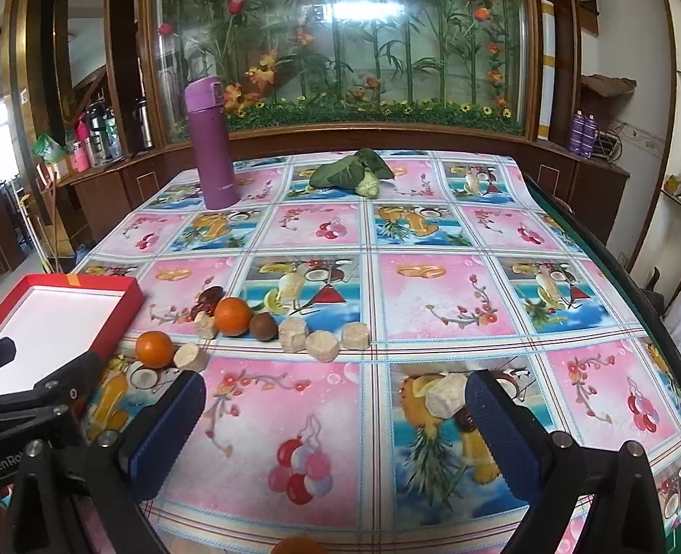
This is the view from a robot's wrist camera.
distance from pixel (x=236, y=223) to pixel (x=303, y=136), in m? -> The segment joining pixel (x=236, y=223) and pixel (x=303, y=136) has a length of 0.952m.
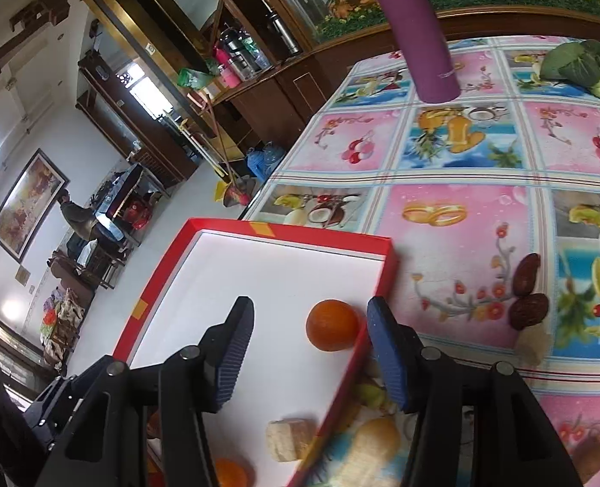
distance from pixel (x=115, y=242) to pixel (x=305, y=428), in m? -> The segment joining pixel (x=115, y=242) and pixel (x=305, y=428) has a length of 3.807m.
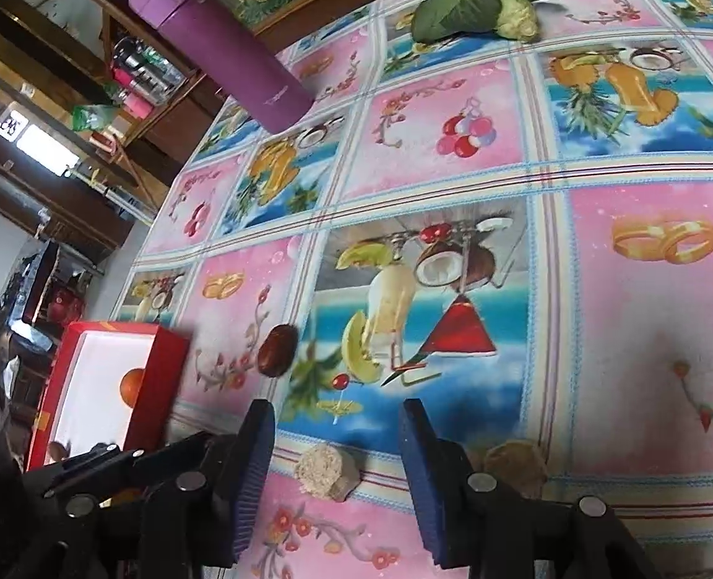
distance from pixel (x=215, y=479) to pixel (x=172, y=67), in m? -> The segment joining pixel (x=215, y=479) and pixel (x=172, y=67) has a length of 1.756m.
